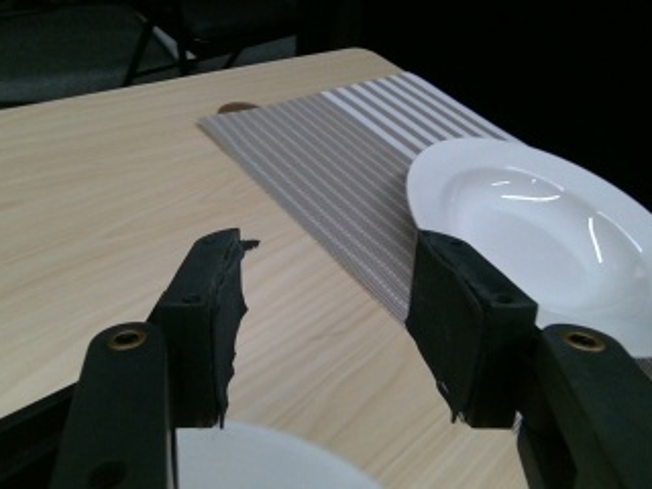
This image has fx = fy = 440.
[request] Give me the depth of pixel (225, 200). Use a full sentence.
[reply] In camera coordinates, pixel (225, 200) has a depth of 32.5cm.
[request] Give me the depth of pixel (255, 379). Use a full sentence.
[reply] The camera sees pixel (255, 379) at a depth of 23.4cm.
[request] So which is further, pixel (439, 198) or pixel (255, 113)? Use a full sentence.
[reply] From the camera's viewpoint, the farther of pixel (439, 198) and pixel (255, 113) is pixel (255, 113).
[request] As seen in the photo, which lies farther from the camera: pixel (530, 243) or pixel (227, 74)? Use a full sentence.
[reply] Between pixel (227, 74) and pixel (530, 243), the one that lies farther from the camera is pixel (227, 74).
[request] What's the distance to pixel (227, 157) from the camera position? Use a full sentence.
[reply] Judging by eye, pixel (227, 157) is 36.2cm from the camera.
